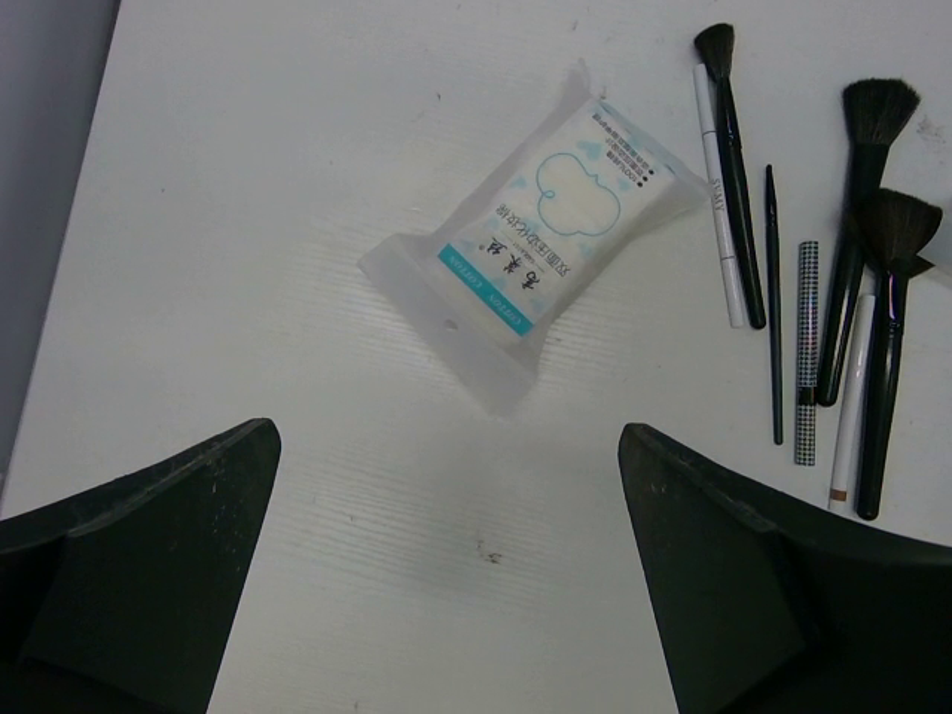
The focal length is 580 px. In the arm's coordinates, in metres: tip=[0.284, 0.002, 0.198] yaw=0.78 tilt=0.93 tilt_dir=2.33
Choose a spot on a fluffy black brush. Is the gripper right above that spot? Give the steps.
Fluffy black brush: pixel (897, 222)
Where the gripper would land: (451, 411)
Error right in the picture ≈ 0.246 m
Error up in the picture ≈ 0.106 m
Picture right, in the arm's axes = (cos(yaw), sin(yaw)) = (cos(0.78), sin(0.78)) = (0.711, 0.703)
Picture up, in the arm's axes = (-sin(yaw), cos(yaw)) = (-0.703, 0.711)
Move = error right * picture right + error up * picture up = 0.246 * (0.711, 0.703) + 0.106 * (-0.703, 0.711) = (0.100, 0.248) m
Goal = tip + move = (0.284, 0.002) + (0.100, 0.248) = (0.384, 0.250) m
Length of the move = sqrt(0.100^2 + 0.248^2) = 0.267 m
Lined up (within 0.02 m)? 0.267 >= 0.02, so no
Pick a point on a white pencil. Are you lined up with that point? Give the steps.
White pencil: pixel (705, 112)
Where the gripper would land: (451, 411)
Error right in the picture ≈ 0.145 m
Error up in the picture ≈ 0.173 m
Picture right, in the arm's axes = (cos(yaw), sin(yaw)) = (cos(0.78), sin(0.78)) = (0.711, 0.703)
Picture up, in the arm's axes = (-sin(yaw), cos(yaw)) = (-0.703, 0.711)
Move = error right * picture right + error up * picture up = 0.145 * (0.711, 0.703) + 0.173 * (-0.703, 0.711) = (-0.019, 0.225) m
Goal = tip + move = (0.284, 0.002) + (-0.019, 0.225) = (0.265, 0.227) m
Length of the move = sqrt((-0.019)^2 + 0.225^2) = 0.226 m
Lined up (within 0.02 m)? 0.226 >= 0.02, so no
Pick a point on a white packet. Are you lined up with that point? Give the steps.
White packet: pixel (484, 283)
Where the gripper would land: (451, 411)
Error right in the picture ≈ 0.017 m
Error up in the picture ≈ 0.067 m
Picture right, in the arm's axes = (cos(yaw), sin(yaw)) = (cos(0.78), sin(0.78)) = (0.711, 0.703)
Picture up, in the arm's axes = (-sin(yaw), cos(yaw)) = (-0.703, 0.711)
Move = error right * picture right + error up * picture up = 0.017 * (0.711, 0.703) + 0.067 * (-0.703, 0.711) = (-0.035, 0.060) m
Goal = tip + move = (0.284, 0.002) + (-0.035, 0.060) = (0.249, 0.062) m
Length of the move = sqrt((-0.035)^2 + 0.060^2) = 0.069 m
Lined up (within 0.02 m)? 0.069 >= 0.02, so no
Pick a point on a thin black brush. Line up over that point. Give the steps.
Thin black brush: pixel (716, 43)
Where the gripper would land: (451, 411)
Error right in the picture ≈ 0.148 m
Error up in the picture ≈ 0.208 m
Picture right, in the arm's axes = (cos(yaw), sin(yaw)) = (cos(0.78), sin(0.78)) = (0.711, 0.703)
Picture up, in the arm's axes = (-sin(yaw), cos(yaw)) = (-0.703, 0.711)
Move = error right * picture right + error up * picture up = 0.148 * (0.711, 0.703) + 0.208 * (-0.703, 0.711) = (-0.041, 0.252) m
Goal = tip + move = (0.284, 0.002) + (-0.041, 0.252) = (0.243, 0.254) m
Length of the move = sqrt((-0.041)^2 + 0.252^2) = 0.255 m
Lined up to begin with (within 0.02 m)? 0.255 >= 0.02, so no
